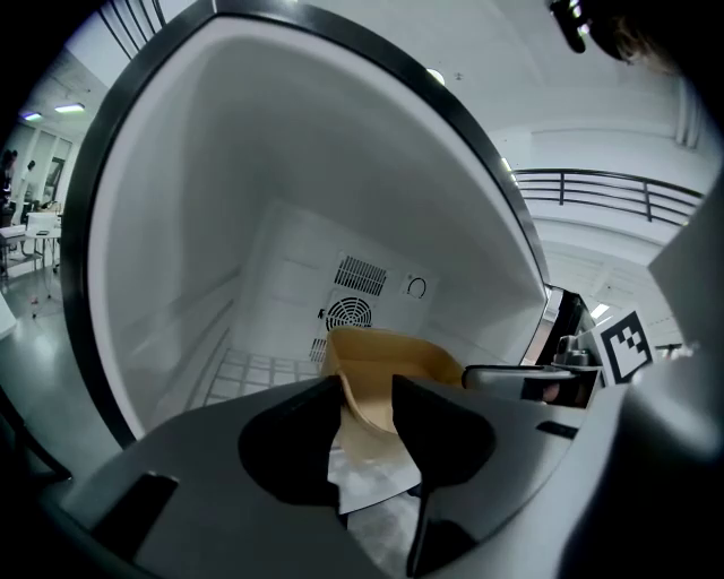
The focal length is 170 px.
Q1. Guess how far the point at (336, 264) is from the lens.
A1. It's about 25.6 cm away.

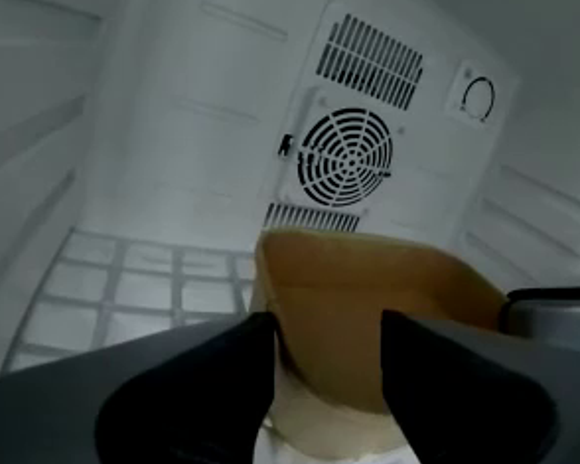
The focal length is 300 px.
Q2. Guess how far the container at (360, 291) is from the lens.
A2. It's about 16.1 cm away.

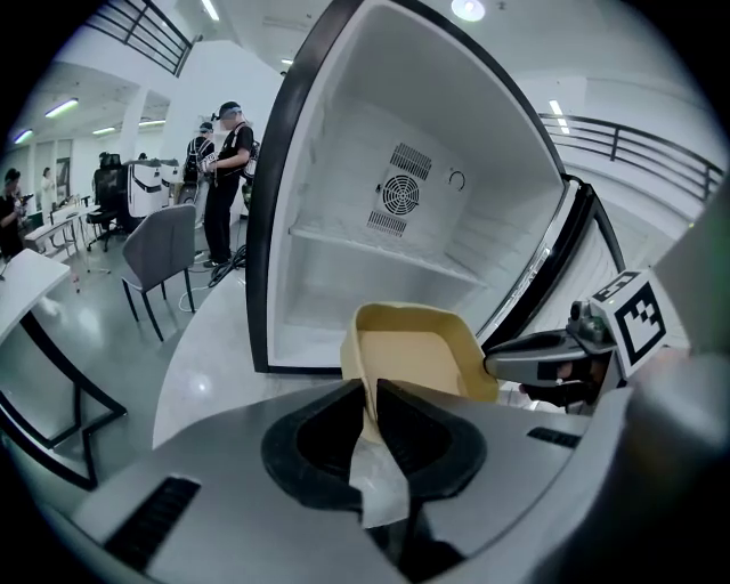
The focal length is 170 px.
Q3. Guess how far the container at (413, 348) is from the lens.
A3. It's about 17.4 cm away.

